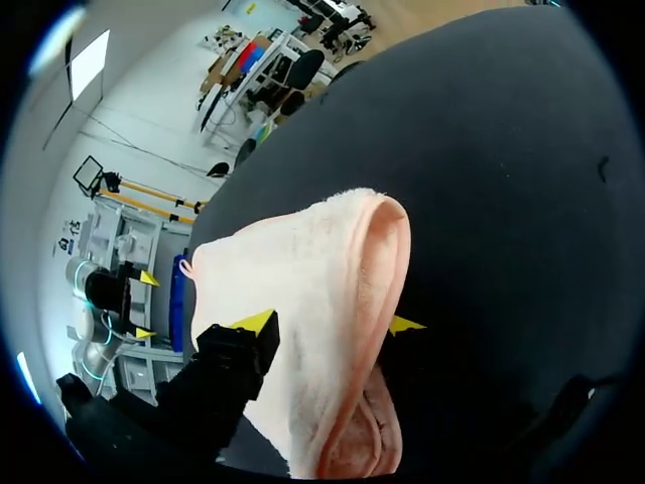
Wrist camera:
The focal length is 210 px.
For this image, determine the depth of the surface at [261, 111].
2.257 metres.
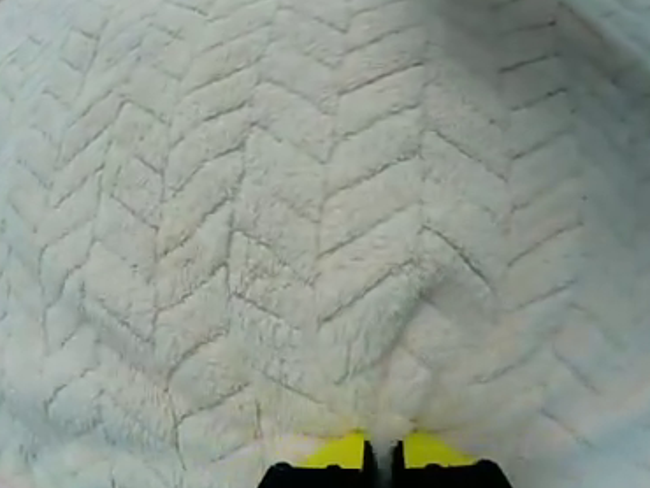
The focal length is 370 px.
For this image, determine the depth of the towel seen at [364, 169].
0.100 metres.
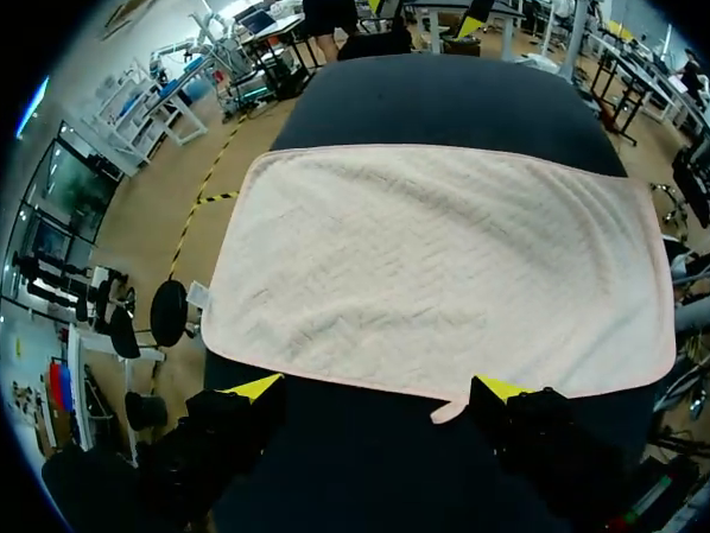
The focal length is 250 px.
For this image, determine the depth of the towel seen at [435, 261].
0.271 metres.
